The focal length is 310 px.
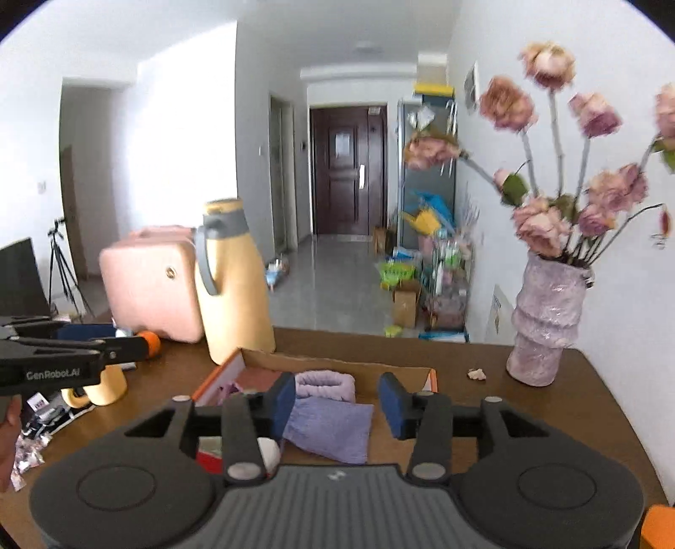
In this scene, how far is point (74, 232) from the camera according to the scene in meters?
3.093

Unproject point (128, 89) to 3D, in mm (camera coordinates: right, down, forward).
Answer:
(-2362, -2404, 2276)

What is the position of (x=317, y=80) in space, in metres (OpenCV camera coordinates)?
(-0.328, -3.323, 3.797)

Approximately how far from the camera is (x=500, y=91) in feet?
0.888

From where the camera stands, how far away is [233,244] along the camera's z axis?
509 millimetres

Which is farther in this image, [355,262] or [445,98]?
[355,262]

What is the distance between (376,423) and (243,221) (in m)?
0.403

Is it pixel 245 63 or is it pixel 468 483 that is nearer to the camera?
pixel 468 483

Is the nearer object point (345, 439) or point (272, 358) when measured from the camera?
point (345, 439)

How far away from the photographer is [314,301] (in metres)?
2.785

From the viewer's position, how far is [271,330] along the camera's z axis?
0.619 metres

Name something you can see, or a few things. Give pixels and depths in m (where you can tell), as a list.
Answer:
- brown table (578, 408): 0.418 m
- fluffy pale-purple band (325, 384)
- pink case (152, 283): 0.589 m
- folded lilac cloth (333, 431): 0.389 m
- yellow jug (232, 287): 0.516 m
- open cardboard box (338, 363): 0.484 m

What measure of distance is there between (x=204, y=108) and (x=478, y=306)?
282.5cm

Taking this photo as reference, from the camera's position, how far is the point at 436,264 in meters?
2.130

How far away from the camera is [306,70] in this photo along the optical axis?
3.549 m

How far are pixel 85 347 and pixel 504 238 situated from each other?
1554 mm

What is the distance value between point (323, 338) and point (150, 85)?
3.444m

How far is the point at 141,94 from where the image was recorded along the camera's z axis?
229.3 centimetres
